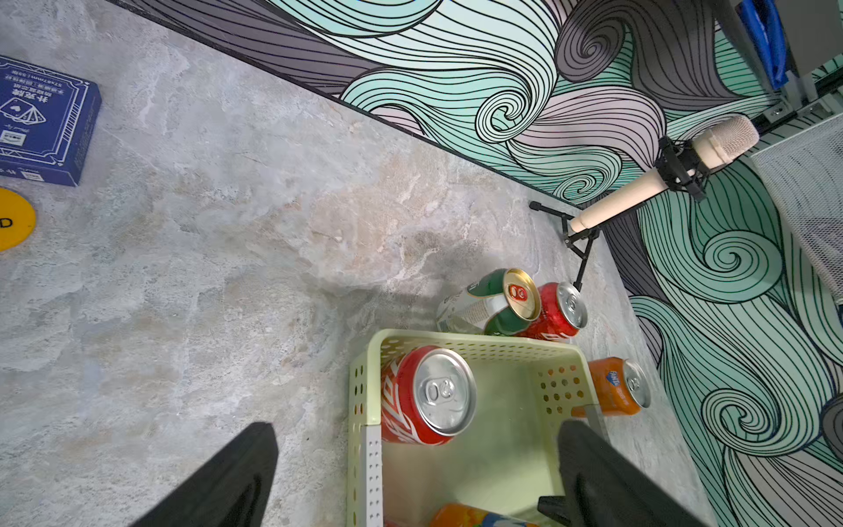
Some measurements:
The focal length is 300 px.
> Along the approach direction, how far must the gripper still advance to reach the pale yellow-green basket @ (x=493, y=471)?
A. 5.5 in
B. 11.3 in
A
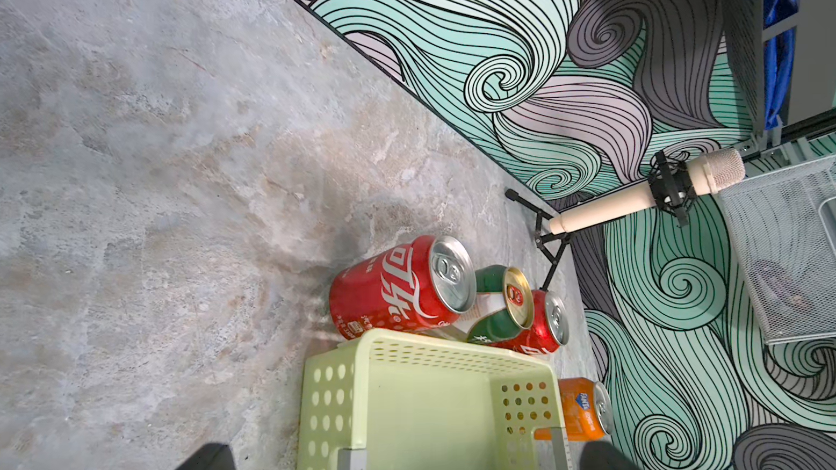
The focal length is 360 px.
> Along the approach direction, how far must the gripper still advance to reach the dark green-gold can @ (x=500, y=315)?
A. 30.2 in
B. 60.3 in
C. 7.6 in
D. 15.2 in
C
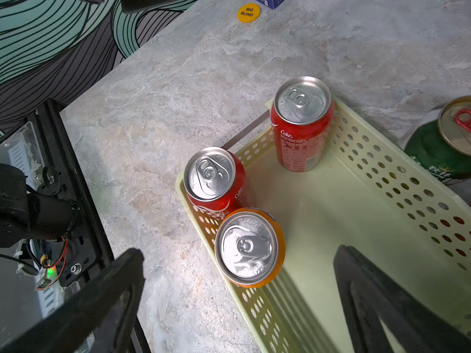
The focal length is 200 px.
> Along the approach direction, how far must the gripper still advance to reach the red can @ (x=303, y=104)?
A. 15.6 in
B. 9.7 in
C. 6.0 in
C
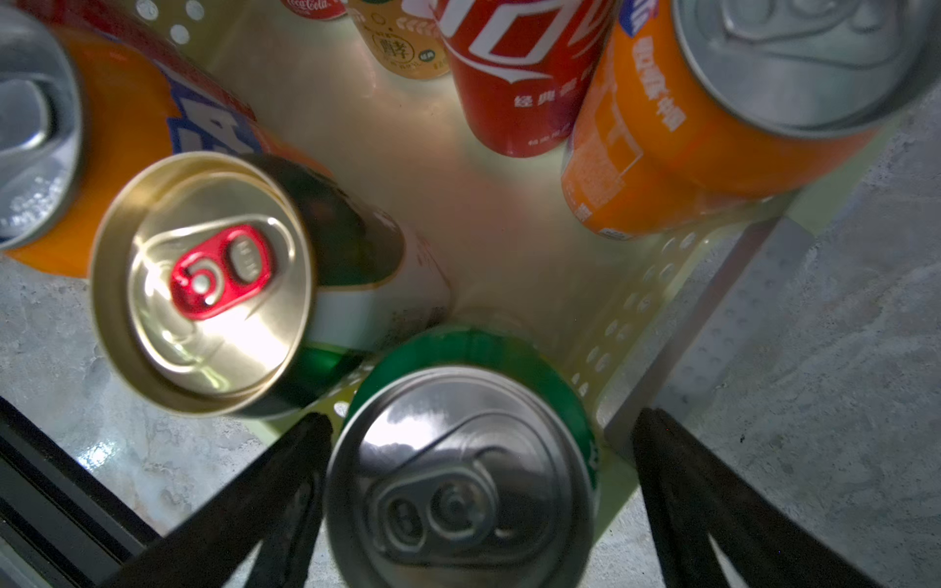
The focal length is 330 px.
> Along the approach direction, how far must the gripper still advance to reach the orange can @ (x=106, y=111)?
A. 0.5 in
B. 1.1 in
B
